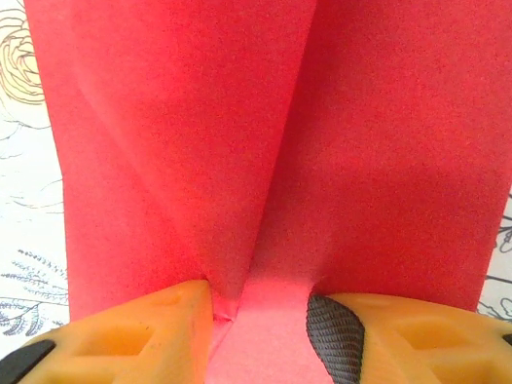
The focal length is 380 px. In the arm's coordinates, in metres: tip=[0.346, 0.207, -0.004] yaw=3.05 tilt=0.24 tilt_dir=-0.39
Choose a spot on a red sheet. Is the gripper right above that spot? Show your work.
Red sheet: pixel (288, 98)
Going straight down, the gripper lands at: (278, 294)
Gap right in the image ≈ 0.003 m
Gap up in the image ≈ 0.051 m
Image right, in the arm's axes = (cos(yaw), sin(yaw)) = (cos(3.05), sin(3.05)) = (-0.996, 0.091)
Image up, in the arm's axes = (-sin(yaw), cos(yaw)) = (-0.091, -0.996)
Move = gap right × image right + gap up × image up = 0.003 × (-0.996, 0.091) + 0.051 × (-0.091, -0.996) = (-0.008, -0.051) m
Goal = tip + move = (0.346, 0.207) + (-0.008, -0.051) = (0.338, 0.156) m
Distance to move = √((-0.008)² + (-0.051)²) = 0.052 m
Lined up (within 0.02 m)? 0.052 ≥ 0.02, so no
